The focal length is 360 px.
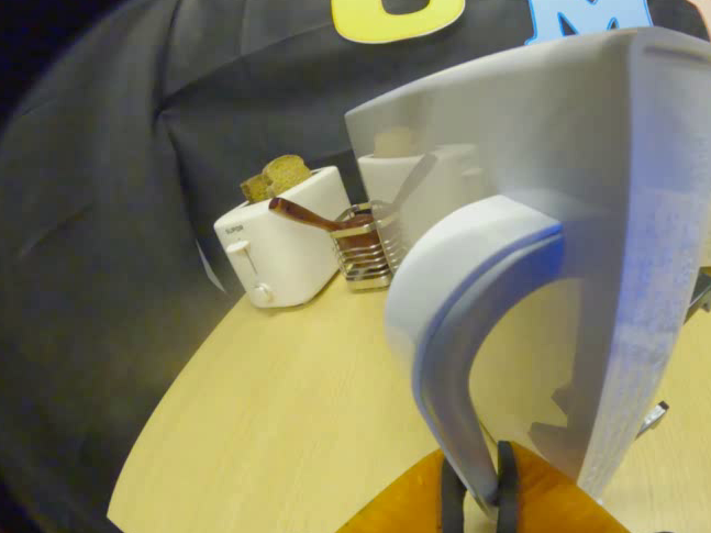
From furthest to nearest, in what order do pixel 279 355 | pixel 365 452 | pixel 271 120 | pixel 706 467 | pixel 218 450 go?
pixel 271 120
pixel 279 355
pixel 218 450
pixel 365 452
pixel 706 467

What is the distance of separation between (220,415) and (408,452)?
25.0 centimetres

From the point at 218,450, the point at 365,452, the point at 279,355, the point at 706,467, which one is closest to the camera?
the point at 706,467

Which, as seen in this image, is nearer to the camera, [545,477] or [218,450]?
[545,477]

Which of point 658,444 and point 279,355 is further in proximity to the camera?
point 279,355

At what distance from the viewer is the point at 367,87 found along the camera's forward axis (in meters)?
0.733

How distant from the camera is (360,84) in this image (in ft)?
2.399

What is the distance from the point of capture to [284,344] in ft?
1.521

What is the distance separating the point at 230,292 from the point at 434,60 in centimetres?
88.4

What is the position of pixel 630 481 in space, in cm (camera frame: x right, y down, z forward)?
(17.6, 17.2, 14.1)

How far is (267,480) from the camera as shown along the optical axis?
27.1cm

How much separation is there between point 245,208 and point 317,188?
124 millimetres

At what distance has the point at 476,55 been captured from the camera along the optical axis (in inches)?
25.42

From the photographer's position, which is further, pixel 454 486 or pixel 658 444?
pixel 658 444

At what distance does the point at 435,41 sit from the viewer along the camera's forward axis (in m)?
0.646

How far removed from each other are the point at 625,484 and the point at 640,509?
0.027 metres

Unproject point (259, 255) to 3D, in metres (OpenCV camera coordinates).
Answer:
(-0.142, -0.020, 0.501)

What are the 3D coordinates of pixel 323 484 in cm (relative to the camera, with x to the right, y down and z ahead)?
(-4.6, 20.6, 25.0)

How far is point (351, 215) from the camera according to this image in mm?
531

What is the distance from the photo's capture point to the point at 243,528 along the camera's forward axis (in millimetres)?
227

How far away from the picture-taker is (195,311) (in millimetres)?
892

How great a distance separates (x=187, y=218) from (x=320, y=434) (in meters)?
0.813

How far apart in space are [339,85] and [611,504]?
3.063 feet
